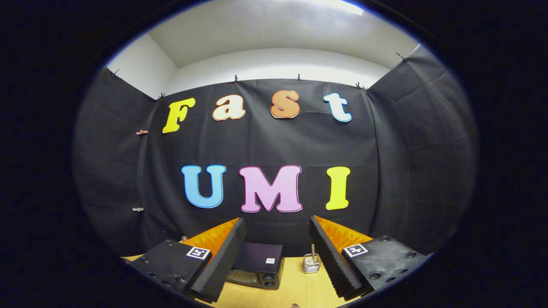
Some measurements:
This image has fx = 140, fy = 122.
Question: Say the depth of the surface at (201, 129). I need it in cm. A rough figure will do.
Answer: It's about 85 centimetres away.

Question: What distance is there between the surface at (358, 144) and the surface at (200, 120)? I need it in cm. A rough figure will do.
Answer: Just about 112 centimetres.

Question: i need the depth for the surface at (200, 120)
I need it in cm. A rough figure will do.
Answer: I'd estimate 86 centimetres.

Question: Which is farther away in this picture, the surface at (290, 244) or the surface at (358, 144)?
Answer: The surface at (358, 144) is deeper.

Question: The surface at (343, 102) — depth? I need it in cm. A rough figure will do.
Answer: 90 centimetres.

